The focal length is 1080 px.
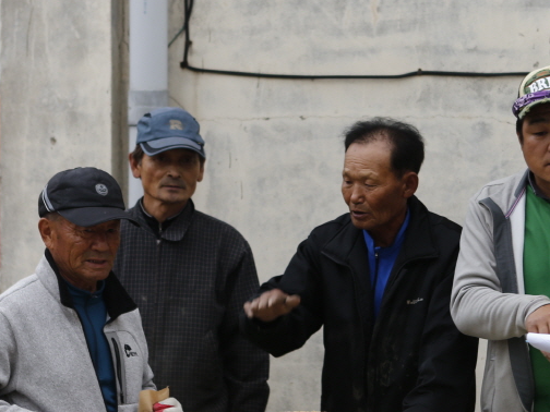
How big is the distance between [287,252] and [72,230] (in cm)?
163

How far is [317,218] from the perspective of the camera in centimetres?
461

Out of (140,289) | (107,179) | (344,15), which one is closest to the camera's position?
(107,179)

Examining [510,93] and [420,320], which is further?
[510,93]

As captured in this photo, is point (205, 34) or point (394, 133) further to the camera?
point (205, 34)

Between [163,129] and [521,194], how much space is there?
132 cm

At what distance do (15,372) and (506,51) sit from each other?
2340 millimetres

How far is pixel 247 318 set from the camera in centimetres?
352

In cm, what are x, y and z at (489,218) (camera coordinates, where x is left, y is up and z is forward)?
(-64, -4, 322)

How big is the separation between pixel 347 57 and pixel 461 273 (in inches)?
65.5

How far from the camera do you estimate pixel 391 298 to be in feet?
11.2

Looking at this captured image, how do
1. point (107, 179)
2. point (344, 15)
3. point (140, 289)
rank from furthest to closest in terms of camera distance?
1. point (344, 15)
2. point (140, 289)
3. point (107, 179)

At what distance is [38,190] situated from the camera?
4.78 metres

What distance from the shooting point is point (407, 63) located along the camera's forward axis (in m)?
4.48

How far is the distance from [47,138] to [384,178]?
75.3 inches

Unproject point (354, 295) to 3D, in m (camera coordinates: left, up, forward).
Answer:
(-0.26, -0.29, 3.49)

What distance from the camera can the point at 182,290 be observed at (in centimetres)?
380

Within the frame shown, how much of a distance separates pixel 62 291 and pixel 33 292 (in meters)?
0.08

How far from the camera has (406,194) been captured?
11.6 ft

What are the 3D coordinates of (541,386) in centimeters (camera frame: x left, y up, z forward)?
(-78, -53, 311)

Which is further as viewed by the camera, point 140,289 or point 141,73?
point 141,73

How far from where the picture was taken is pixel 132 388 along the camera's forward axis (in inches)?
130

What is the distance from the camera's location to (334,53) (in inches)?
181
